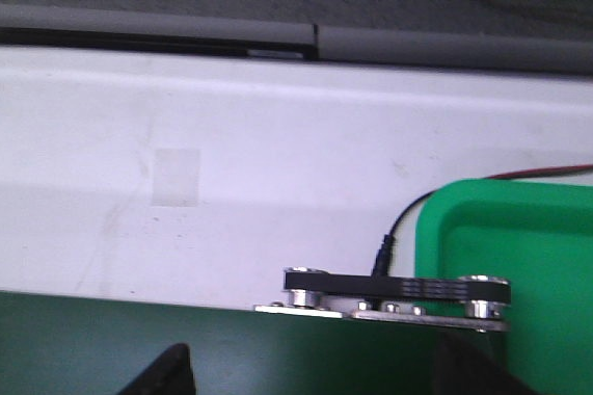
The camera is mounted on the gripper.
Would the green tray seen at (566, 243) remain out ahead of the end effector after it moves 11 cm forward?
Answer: Yes.
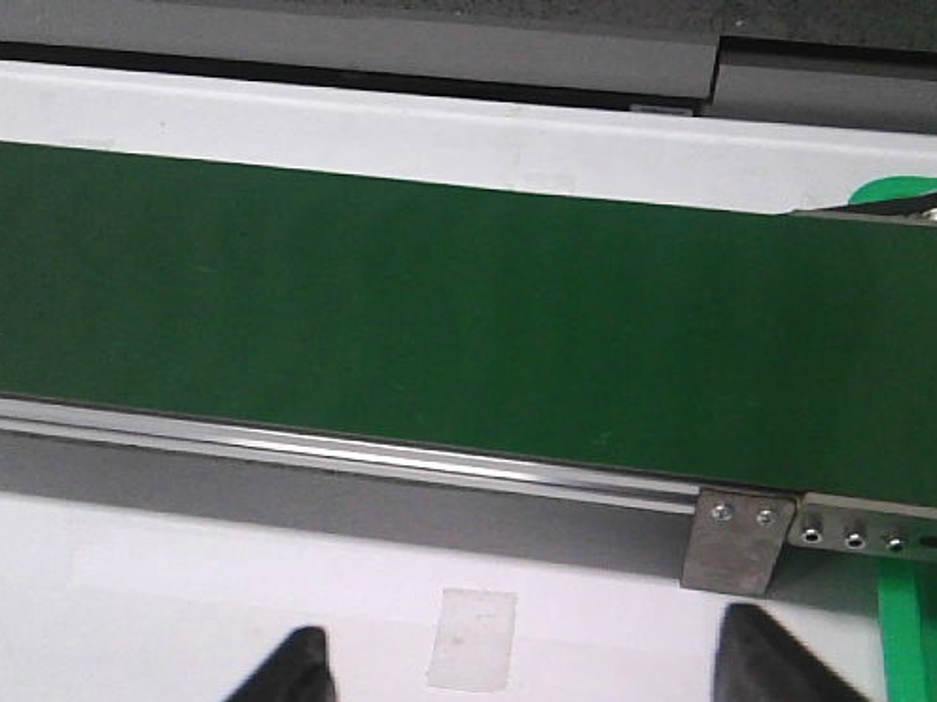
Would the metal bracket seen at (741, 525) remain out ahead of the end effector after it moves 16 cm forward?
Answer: Yes.
